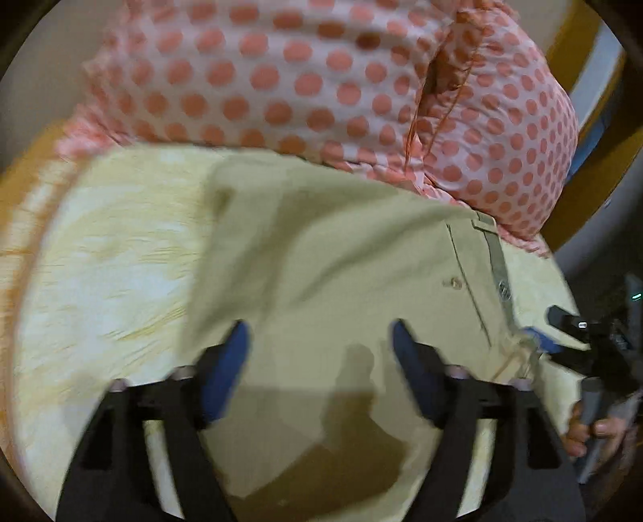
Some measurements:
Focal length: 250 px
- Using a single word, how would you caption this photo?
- Laundry
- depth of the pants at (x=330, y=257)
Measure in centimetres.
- The pants at (x=330, y=257) sits about 16.3 cm away.
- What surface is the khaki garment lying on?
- It is lying on a bed covered with a pale yellow patterned sheet.
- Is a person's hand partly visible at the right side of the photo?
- Yes, some fingers holding a device can be seen at the right edge.
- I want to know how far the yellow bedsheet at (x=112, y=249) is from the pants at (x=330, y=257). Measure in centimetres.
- Looks like 16.2 cm.
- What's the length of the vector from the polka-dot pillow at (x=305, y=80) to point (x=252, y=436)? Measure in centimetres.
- Best guess: 29.5 cm.
